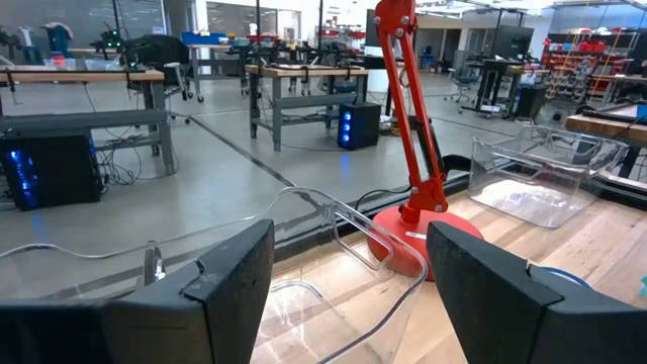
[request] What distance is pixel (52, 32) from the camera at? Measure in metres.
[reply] In camera coordinates, pixel (52, 32) has a depth of 2.91 m.
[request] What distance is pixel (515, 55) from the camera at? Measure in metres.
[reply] In camera coordinates, pixel (515, 55) has a depth of 4.40 m.
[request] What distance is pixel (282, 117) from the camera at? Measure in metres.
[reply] In camera coordinates, pixel (282, 117) has a depth of 3.52 m.
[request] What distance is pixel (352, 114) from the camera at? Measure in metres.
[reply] In camera coordinates, pixel (352, 114) has a depth of 3.50 m.
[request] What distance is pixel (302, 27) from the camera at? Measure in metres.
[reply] In camera coordinates, pixel (302, 27) has a depth of 4.62 m.
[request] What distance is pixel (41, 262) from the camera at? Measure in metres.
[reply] In camera coordinates, pixel (41, 262) has a depth of 1.74 m.
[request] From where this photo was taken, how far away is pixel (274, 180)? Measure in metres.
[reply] The z-distance from the camera to pixel (274, 180) is 2.82 m.
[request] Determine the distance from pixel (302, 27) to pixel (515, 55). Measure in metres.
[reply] The vector from pixel (302, 27) to pixel (515, 55) has a length of 2.94 m.
